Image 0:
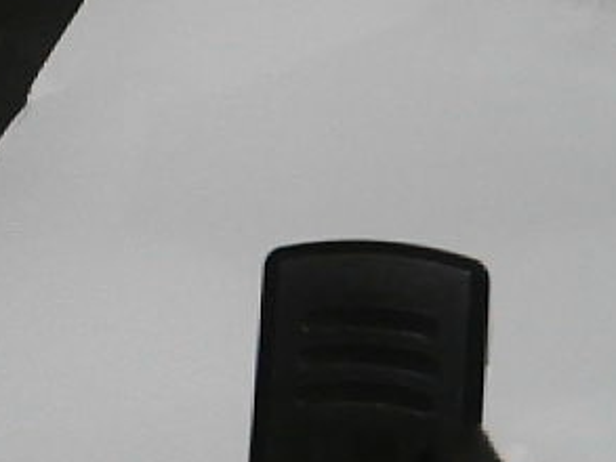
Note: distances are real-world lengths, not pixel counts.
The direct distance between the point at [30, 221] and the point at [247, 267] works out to 55 millimeters.
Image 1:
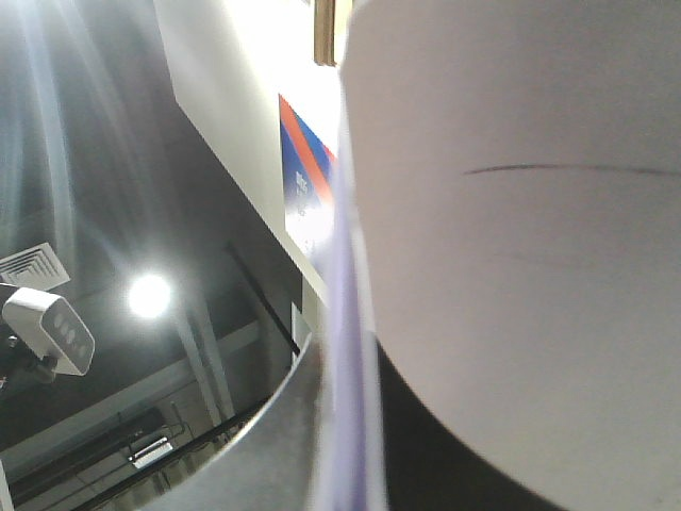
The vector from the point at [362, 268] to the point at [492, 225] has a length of 45 millimeters.
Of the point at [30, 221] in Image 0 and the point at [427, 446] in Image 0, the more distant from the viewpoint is the point at [30, 221] in Image 0.
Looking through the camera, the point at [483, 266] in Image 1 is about 168 millimeters away.
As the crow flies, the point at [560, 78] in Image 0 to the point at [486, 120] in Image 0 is 22 millimeters.
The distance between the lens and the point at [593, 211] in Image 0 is 238 millimeters.
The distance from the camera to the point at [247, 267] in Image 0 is 249 millimeters.
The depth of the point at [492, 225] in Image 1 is 164 millimeters.
